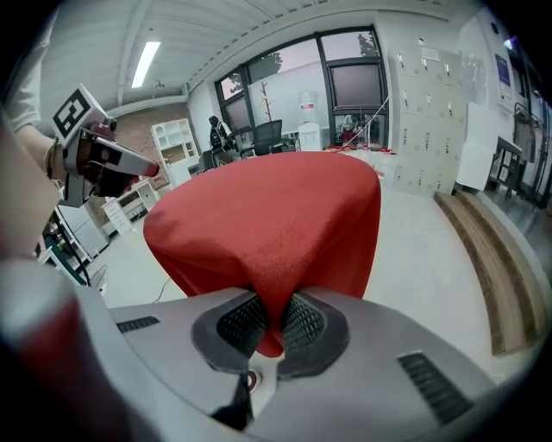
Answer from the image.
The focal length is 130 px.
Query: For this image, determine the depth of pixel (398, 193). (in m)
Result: 1.23 m
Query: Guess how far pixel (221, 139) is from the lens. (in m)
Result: 2.09 m
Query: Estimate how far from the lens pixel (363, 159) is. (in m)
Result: 1.50 m
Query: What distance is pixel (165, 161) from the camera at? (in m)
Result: 2.47 m
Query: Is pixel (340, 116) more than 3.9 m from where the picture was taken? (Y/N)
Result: N
